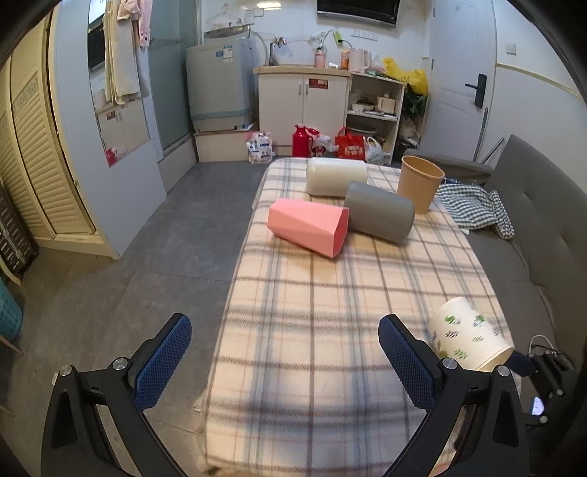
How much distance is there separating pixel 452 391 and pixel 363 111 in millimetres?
2087

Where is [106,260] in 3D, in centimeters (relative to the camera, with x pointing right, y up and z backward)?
(-99.6, -5.0, -97.3)

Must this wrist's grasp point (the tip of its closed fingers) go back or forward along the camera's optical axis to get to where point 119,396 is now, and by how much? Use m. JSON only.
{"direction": "back", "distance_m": 0.085}

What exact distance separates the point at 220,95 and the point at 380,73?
1.341 m

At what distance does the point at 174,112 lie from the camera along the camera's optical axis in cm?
134.0

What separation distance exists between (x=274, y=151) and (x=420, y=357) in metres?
1.982

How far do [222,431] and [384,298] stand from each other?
0.745 feet

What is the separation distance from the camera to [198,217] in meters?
1.232

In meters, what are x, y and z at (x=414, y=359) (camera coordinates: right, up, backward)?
(0.050, -0.042, -0.070)

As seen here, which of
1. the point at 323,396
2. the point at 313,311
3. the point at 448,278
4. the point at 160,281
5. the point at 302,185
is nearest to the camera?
the point at 323,396

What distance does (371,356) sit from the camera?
20.0 centimetres

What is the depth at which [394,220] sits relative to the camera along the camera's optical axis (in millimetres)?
282

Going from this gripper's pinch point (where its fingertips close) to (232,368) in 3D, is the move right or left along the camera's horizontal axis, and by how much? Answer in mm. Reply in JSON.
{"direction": "left", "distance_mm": 51}

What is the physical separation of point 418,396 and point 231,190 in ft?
4.940

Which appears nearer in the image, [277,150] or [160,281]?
[160,281]

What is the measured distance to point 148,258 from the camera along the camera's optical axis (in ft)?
3.246

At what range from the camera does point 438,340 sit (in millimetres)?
165

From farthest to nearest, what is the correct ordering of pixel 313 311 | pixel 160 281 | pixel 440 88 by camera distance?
pixel 440 88 → pixel 160 281 → pixel 313 311

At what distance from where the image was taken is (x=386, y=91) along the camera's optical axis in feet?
4.901

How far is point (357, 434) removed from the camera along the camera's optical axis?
14.2 cm

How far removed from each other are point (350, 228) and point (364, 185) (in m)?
0.070

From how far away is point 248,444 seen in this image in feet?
0.457

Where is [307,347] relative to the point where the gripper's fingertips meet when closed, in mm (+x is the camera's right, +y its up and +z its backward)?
(22, -61, -79)

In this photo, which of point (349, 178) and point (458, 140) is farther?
point (458, 140)

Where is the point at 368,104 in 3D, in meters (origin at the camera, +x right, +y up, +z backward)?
(0.750, 1.322, -1.619)

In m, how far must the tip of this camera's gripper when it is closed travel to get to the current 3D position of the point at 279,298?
0.122

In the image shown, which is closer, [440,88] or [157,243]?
[157,243]
